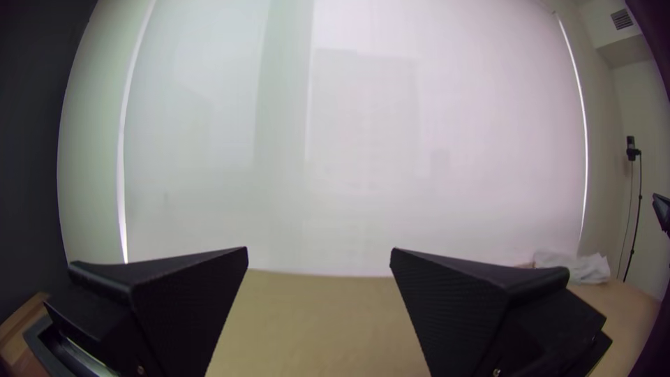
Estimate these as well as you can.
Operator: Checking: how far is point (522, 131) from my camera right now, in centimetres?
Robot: Roughly 56.3 centimetres
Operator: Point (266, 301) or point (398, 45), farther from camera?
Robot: Point (398, 45)
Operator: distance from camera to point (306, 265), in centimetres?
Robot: Roughly 58.3 centimetres
